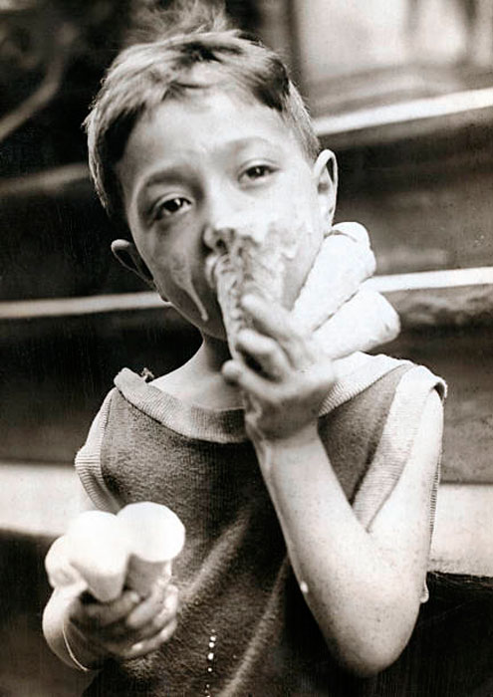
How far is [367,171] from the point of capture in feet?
1.92

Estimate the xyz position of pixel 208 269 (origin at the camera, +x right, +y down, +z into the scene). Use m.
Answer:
(-0.02, -0.05, 0.53)

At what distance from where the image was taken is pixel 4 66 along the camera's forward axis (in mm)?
670

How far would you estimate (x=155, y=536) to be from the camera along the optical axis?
0.50 m

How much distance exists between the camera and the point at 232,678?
563 mm

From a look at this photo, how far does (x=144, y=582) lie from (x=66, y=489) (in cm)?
19

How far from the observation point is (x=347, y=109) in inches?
23.2

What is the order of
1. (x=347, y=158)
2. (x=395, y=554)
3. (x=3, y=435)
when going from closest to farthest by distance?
(x=395, y=554), (x=347, y=158), (x=3, y=435)

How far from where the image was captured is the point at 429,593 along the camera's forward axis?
0.60 metres

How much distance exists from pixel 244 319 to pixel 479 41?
254mm

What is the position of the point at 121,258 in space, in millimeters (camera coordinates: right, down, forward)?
(-97, -69, 626)

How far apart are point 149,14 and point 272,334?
286mm

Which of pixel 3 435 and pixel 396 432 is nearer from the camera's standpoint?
pixel 396 432

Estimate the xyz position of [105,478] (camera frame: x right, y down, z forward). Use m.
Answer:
(-0.11, 0.10, 0.63)

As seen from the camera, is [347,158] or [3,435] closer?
[347,158]

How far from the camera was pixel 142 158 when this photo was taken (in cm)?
54

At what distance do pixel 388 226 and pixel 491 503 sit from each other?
0.21 meters

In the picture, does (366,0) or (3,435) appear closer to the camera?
(366,0)

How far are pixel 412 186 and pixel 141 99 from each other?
0.64 ft

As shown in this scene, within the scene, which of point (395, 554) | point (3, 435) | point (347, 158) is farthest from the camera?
point (3, 435)

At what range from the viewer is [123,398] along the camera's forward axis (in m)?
0.64

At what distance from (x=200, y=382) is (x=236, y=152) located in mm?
177

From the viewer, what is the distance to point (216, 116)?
0.52m
